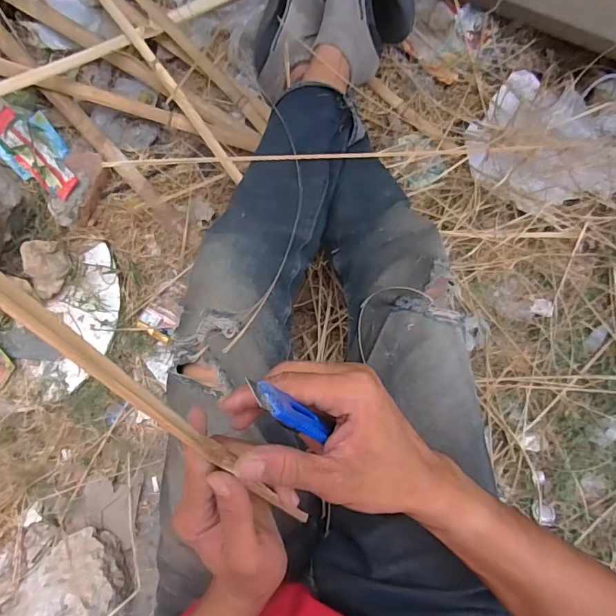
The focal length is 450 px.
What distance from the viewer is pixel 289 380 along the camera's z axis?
0.278 meters

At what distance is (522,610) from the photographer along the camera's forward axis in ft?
0.987

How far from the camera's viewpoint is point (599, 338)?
0.740 m

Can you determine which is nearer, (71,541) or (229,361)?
(229,361)

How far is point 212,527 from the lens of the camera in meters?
0.287

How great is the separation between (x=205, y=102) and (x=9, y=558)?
2.767ft

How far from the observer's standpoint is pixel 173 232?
0.812 meters

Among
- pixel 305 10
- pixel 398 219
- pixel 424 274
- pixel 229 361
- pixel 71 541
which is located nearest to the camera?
pixel 229 361

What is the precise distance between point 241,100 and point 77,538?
2.543ft

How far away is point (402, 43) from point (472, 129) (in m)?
0.192

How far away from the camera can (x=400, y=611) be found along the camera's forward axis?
1.268ft

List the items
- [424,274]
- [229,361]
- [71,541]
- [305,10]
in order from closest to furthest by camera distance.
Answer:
[229,361] < [424,274] < [71,541] < [305,10]

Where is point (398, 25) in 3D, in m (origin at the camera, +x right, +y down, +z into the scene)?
(0.137, -0.438, 0.770)

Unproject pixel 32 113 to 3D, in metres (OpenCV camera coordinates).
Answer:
(-0.491, -0.340, 0.803)

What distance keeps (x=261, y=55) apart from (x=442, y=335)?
59.2cm

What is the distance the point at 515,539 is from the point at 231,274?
341 millimetres

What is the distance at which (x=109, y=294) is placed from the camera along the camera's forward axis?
77.6 cm

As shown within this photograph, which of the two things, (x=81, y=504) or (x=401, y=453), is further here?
(x=81, y=504)

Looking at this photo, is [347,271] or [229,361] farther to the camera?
[347,271]

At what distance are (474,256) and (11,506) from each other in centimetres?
88.5

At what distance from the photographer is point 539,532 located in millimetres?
301

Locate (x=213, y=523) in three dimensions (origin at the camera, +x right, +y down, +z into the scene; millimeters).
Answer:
(-64, 145, 287)

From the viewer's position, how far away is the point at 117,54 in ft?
2.577
